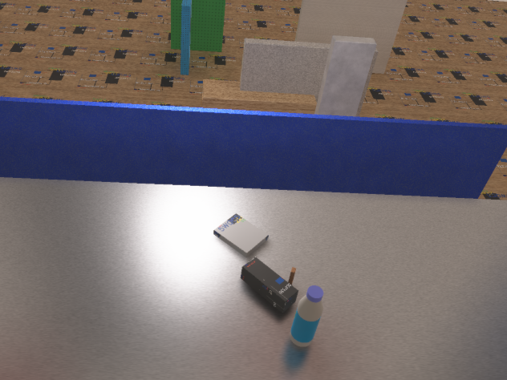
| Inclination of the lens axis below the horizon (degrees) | 40 |
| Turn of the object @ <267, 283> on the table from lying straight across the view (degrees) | 43 |
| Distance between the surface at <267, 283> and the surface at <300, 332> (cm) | 13 |
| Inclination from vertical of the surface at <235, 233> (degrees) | 90 |
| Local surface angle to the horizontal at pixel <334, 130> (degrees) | 90 |
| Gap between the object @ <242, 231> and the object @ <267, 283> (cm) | 4 |
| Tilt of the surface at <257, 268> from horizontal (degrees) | 0 |
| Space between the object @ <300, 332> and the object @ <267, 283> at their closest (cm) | 4 |
